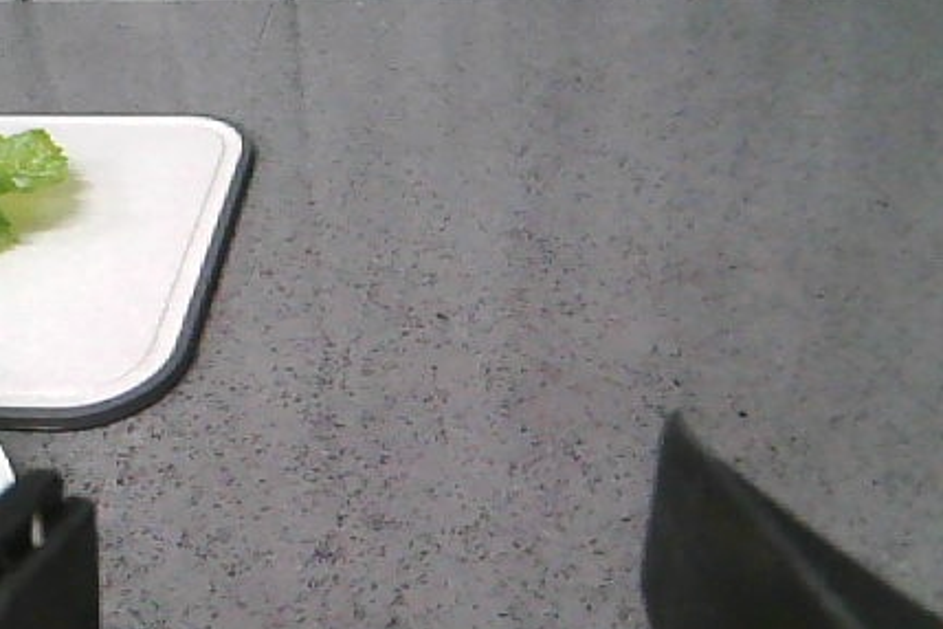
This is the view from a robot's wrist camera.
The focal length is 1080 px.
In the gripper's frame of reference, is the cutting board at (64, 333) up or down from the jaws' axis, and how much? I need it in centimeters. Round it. Go 13 centimeters down.
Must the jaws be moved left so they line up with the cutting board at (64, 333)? Yep.
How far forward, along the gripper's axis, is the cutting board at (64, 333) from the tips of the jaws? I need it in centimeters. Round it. About 32 centimeters along the axis.
